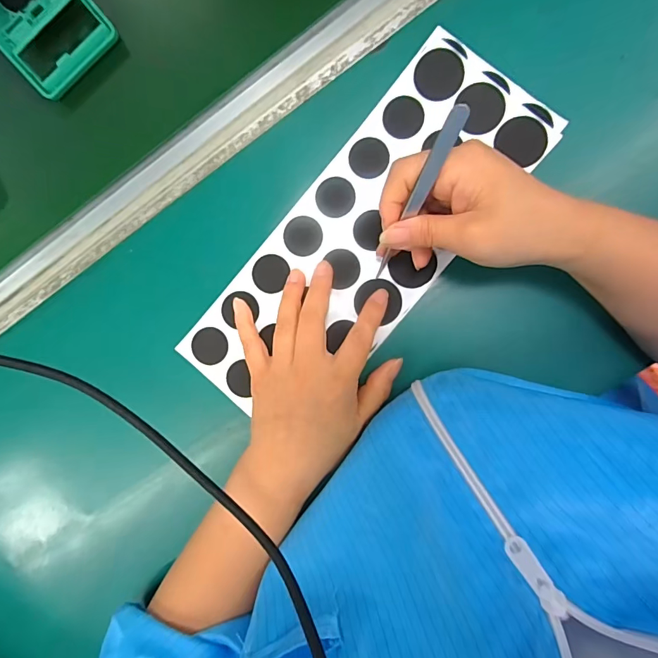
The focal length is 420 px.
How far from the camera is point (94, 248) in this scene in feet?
1.126

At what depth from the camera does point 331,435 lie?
27.8cm

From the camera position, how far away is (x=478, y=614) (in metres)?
0.197

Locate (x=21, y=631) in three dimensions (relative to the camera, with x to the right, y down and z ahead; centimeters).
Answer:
(-27.3, 26.8, 37.1)

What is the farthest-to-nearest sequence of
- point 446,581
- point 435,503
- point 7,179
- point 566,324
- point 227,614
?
point 7,179 → point 566,324 → point 227,614 → point 435,503 → point 446,581

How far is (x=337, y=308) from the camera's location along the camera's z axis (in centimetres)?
31.9

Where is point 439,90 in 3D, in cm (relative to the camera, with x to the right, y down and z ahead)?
(7.9, -17.2, 30.1)

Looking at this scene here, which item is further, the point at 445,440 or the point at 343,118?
the point at 343,118

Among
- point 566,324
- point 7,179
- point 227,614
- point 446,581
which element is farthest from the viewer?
point 7,179

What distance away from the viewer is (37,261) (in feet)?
1.153

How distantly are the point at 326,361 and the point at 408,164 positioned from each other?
133mm

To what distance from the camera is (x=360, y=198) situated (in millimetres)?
309

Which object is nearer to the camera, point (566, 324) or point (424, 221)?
point (424, 221)

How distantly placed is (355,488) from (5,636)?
1.197 ft

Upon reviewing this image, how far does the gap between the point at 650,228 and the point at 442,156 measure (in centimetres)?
12.5

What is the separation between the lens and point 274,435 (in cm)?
28.0

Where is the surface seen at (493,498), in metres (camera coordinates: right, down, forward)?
(0.085, 0.088, 0.217)

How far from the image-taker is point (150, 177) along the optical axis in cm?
33.6

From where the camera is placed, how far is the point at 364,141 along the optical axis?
31.0cm

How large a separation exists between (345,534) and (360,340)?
12.3 cm

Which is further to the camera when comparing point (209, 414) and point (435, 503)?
point (209, 414)

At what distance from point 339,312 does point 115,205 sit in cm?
20.3

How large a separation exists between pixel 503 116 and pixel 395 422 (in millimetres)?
227
